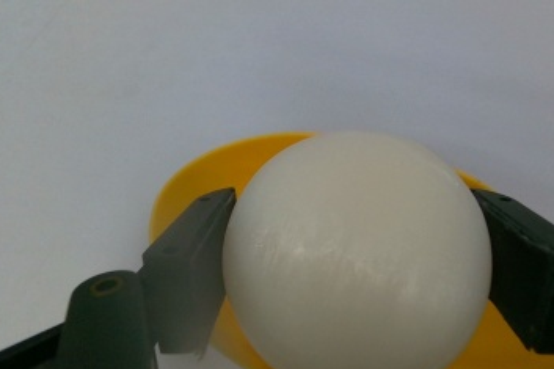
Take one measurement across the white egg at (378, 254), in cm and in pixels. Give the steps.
True size: about 6.3 cm
Edge pixels: (223, 254), (490, 254)
Apparent size = 490 - 223 = 267 px
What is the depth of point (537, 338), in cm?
7.0
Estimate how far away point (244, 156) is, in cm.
11.2
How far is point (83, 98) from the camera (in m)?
0.203
